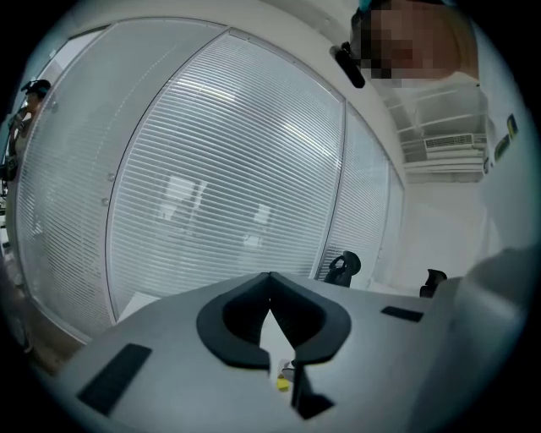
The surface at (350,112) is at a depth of 0.831 meters.
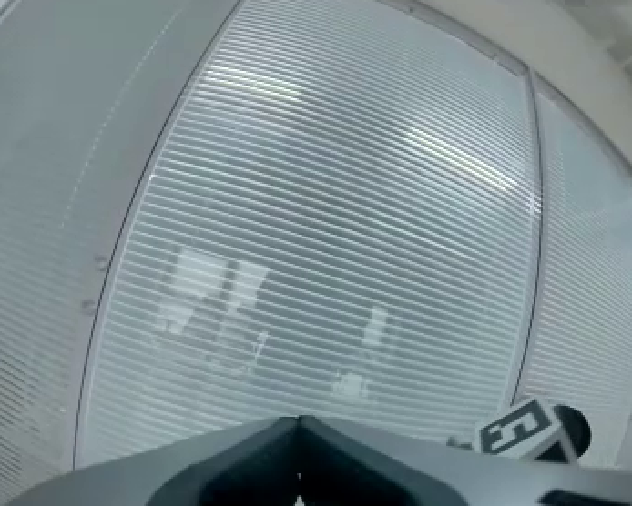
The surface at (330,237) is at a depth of 0.595 meters.
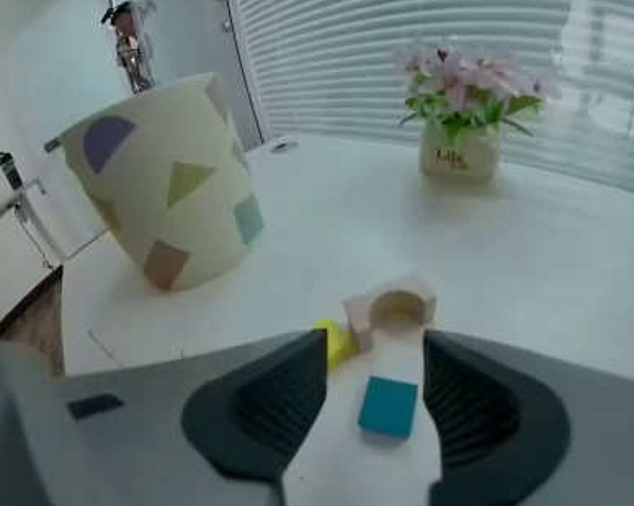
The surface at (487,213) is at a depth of 0.235 meters.
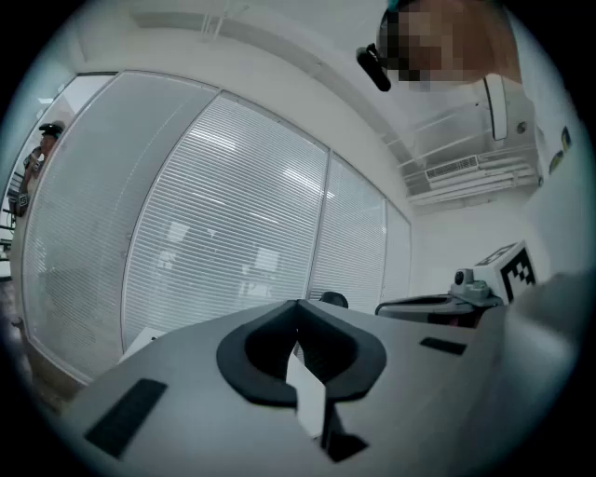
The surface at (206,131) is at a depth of 0.663 meters.
